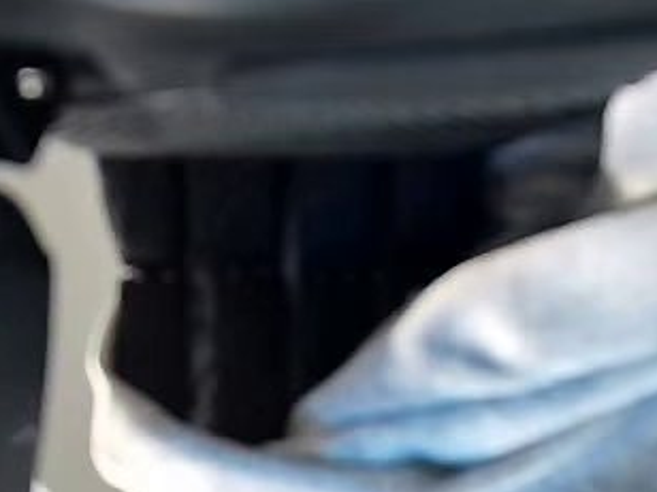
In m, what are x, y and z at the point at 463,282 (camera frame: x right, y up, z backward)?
(0.019, -0.005, -0.092)

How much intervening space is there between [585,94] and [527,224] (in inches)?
1.21

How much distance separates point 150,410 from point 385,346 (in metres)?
0.04

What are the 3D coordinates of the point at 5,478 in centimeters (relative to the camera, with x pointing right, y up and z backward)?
(-3.6, -2.6, -7.0)

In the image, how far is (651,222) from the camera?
0.276 ft

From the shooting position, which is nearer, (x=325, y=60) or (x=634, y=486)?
(x=325, y=60)

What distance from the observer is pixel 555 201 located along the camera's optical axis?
9.5 centimetres

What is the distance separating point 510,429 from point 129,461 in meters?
0.06

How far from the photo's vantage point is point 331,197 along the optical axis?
99 millimetres

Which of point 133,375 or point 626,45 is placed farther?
point 133,375

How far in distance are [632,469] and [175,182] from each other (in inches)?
3.15

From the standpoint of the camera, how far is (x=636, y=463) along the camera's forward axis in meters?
0.09

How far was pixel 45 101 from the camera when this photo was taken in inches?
2.47

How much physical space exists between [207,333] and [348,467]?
31 mm

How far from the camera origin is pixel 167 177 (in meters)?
0.10

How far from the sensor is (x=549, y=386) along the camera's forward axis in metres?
0.09

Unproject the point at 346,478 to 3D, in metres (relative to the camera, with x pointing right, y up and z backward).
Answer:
(0.003, -0.036, -0.096)

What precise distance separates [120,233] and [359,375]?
45 millimetres

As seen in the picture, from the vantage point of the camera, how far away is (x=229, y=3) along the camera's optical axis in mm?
53

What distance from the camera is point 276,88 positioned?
61mm

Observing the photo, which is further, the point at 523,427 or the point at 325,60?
the point at 523,427
